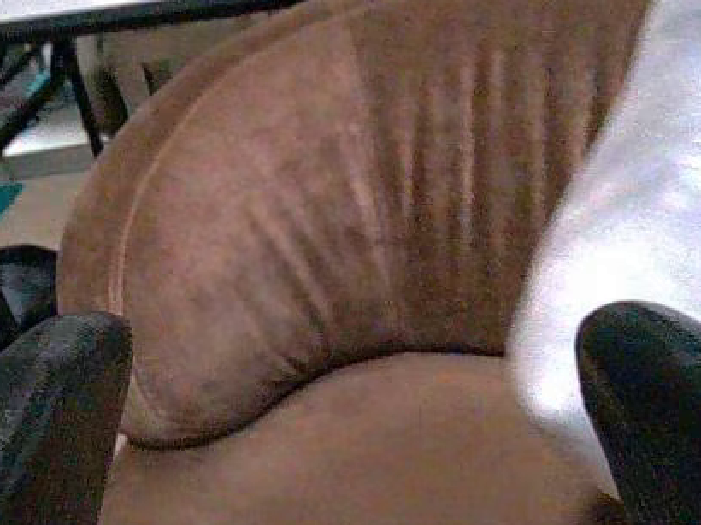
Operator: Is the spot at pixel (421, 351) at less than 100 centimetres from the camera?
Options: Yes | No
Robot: Yes
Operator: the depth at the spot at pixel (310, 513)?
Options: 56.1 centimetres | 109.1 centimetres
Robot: 56.1 centimetres
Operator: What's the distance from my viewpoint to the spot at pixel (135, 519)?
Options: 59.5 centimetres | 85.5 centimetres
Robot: 59.5 centimetres
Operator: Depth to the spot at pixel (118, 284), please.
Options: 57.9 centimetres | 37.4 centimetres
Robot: 57.9 centimetres
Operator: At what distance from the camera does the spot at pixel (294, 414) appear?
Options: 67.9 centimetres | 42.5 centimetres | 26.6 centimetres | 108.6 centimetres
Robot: 67.9 centimetres
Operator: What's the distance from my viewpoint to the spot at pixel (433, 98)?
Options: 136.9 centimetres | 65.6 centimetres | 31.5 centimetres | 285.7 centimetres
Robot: 65.6 centimetres
